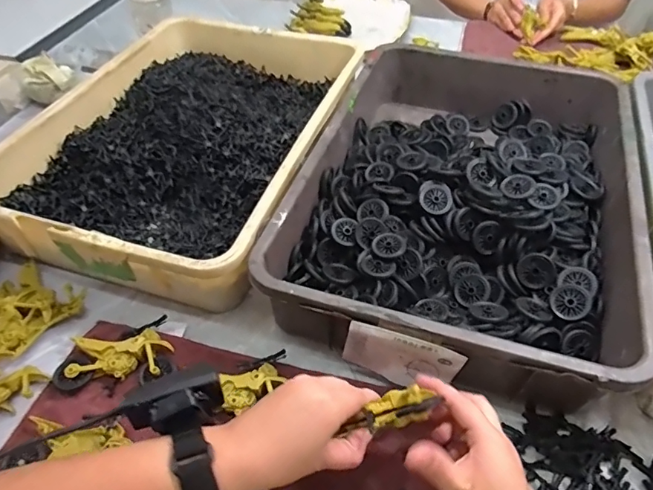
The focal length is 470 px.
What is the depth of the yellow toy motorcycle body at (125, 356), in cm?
47.6
